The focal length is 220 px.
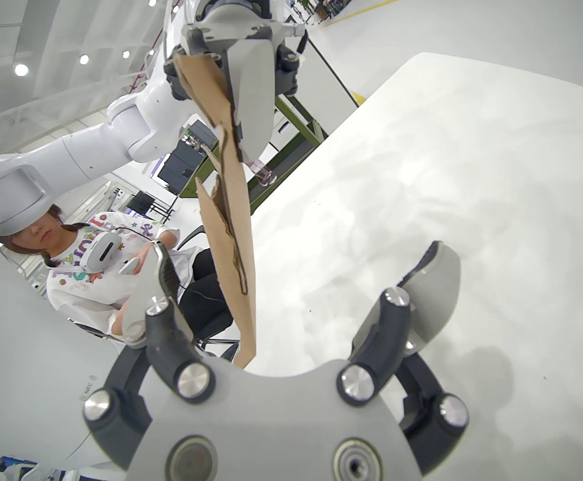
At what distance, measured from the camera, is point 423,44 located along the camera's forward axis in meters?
1.431

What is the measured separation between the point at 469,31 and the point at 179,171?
3.789 meters

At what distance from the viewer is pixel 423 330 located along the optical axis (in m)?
0.077

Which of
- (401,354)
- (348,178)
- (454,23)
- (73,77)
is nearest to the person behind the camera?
(401,354)

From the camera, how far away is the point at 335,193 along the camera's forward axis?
0.425 m

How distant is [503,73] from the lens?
266mm

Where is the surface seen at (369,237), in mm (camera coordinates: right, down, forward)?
(118, 19, 314)

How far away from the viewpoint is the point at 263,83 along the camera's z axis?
123mm

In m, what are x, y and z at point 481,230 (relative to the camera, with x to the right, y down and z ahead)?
(0.197, 0.007, 0.209)

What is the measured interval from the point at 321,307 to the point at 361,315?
6.8 cm

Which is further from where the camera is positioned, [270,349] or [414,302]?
[270,349]

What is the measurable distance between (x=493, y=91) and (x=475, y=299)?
280 millimetres

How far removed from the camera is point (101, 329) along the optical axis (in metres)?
0.720

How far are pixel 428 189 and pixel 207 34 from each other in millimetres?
286

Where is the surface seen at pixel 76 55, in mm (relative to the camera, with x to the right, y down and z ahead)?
(-3868, -3062, 3543)

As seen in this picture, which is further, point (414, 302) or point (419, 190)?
point (419, 190)

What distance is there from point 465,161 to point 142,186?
5.135 meters

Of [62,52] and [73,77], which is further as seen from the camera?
[73,77]

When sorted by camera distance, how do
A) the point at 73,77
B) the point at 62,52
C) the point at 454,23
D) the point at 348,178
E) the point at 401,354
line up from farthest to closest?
the point at 73,77, the point at 62,52, the point at 454,23, the point at 348,178, the point at 401,354

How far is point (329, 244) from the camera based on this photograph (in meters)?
0.370

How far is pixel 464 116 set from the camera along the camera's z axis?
0.936 feet

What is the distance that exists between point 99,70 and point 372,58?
5.603 metres

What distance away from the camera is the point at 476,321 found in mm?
177
